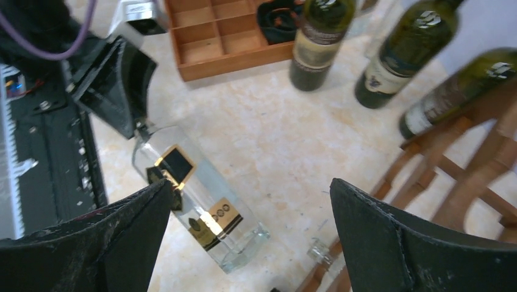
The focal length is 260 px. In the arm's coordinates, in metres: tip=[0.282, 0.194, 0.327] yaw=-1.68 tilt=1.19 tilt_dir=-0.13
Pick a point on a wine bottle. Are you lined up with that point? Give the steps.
Wine bottle: pixel (327, 15)
Where the gripper would land, going straight down: (247, 212)
Error right in the picture ≈ 0.100 m
Error up in the picture ≈ 0.243 m
Picture right, in the arm's axes = (cos(yaw), sin(yaw)) = (cos(-1.68), sin(-1.68)) = (-0.109, -0.994)
Picture up, in the arm's axes = (-sin(yaw), cos(yaw)) = (0.994, -0.109)
Move = error right × picture right + error up × picture up = 0.100 × (-0.109, -0.994) + 0.243 × (0.994, -0.109) = (0.231, -0.126) m
Target = tip + move = (0.282, 0.194) + (0.231, -0.126) = (0.513, 0.068) m
Length of the move = √(0.231² + (-0.126)²) = 0.263 m
Lined up (within 0.02 m)? 0.263 ≥ 0.02, so no
